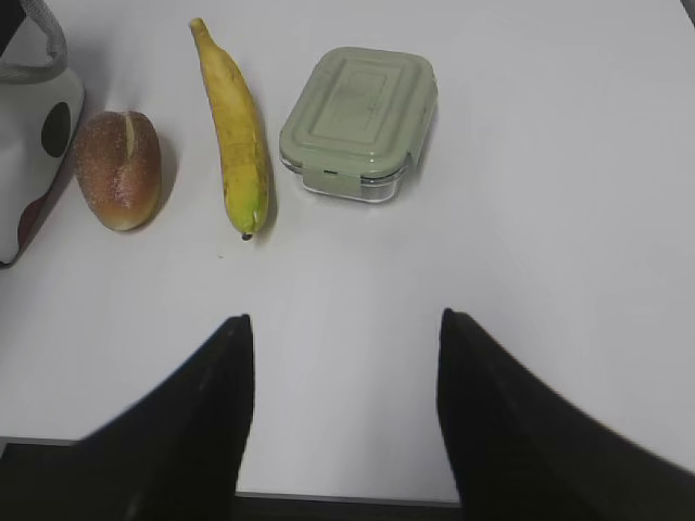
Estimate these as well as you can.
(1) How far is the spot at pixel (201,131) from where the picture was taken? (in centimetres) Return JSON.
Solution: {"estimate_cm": 50.9}
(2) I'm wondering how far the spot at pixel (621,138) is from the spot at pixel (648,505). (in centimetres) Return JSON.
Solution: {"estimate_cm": 46.5}
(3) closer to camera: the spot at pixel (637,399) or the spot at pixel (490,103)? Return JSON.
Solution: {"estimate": "spot at pixel (637,399)"}
